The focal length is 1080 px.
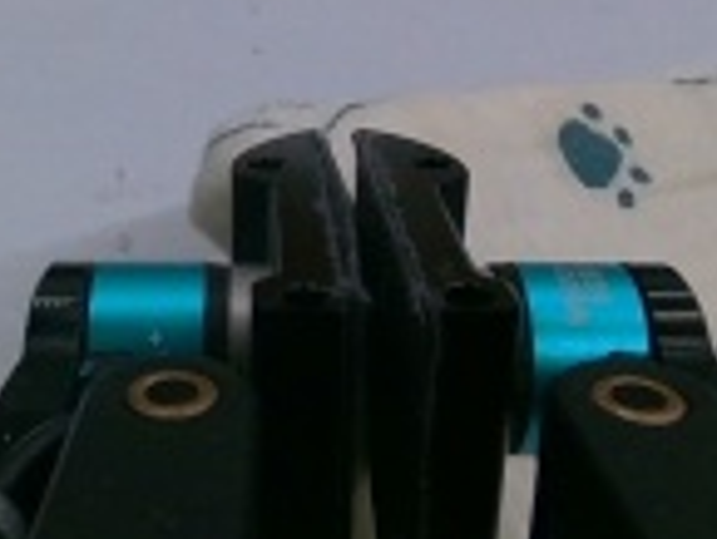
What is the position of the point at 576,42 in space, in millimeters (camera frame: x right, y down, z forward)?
(39, -42, 200)

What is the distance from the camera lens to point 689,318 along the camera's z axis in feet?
0.282

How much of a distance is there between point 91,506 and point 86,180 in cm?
10.1

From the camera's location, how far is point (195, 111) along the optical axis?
0.168 metres

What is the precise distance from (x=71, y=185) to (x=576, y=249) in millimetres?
77

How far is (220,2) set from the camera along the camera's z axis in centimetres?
18.3

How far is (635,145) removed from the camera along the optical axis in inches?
7.32

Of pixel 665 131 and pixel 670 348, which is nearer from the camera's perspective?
pixel 670 348

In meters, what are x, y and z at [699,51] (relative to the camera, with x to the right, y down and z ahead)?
(0.063, -0.041, 0.207)

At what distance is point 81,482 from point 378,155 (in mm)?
50

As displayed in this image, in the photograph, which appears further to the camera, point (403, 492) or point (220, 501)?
point (403, 492)

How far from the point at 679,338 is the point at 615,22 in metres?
0.134

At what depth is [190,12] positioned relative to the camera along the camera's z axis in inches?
7.07

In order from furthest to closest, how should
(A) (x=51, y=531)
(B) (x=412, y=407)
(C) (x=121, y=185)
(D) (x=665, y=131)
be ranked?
(D) (x=665, y=131), (C) (x=121, y=185), (B) (x=412, y=407), (A) (x=51, y=531)

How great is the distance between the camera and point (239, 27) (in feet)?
0.594

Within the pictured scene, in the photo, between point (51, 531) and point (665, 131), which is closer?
point (51, 531)

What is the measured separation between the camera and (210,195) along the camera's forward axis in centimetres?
15.3

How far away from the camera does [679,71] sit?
0.663 feet

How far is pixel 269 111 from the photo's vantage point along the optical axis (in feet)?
0.547

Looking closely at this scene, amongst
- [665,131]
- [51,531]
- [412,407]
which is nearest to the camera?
[51,531]

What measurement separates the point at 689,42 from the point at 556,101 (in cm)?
3.9

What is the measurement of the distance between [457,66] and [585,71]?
2.5 cm

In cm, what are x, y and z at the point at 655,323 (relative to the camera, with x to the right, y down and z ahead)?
(2.2, 0.4, 8.6)
